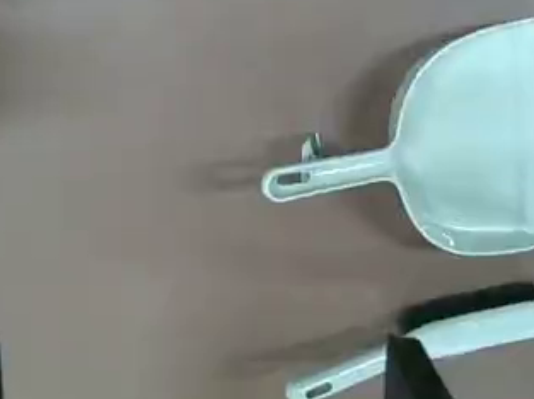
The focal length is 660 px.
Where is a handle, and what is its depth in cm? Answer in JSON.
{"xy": [304, 179], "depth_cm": 64.1}
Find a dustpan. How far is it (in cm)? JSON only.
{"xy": [459, 159], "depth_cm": 66.3}
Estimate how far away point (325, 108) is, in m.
0.657
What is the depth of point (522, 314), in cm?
64.4
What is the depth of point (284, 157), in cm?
66.5
